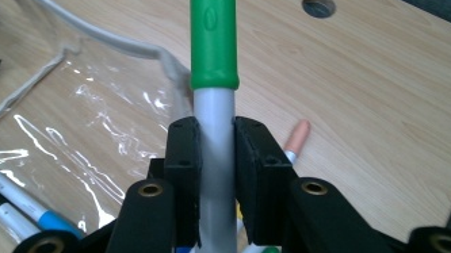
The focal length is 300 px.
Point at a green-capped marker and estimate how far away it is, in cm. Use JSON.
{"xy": [213, 19], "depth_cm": 11.0}
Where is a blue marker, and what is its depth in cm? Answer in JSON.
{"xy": [48, 219], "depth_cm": 29.0}
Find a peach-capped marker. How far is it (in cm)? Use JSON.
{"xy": [299, 134], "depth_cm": 33.5}
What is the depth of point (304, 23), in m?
0.417
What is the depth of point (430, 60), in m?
0.390
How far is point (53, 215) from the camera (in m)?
0.295
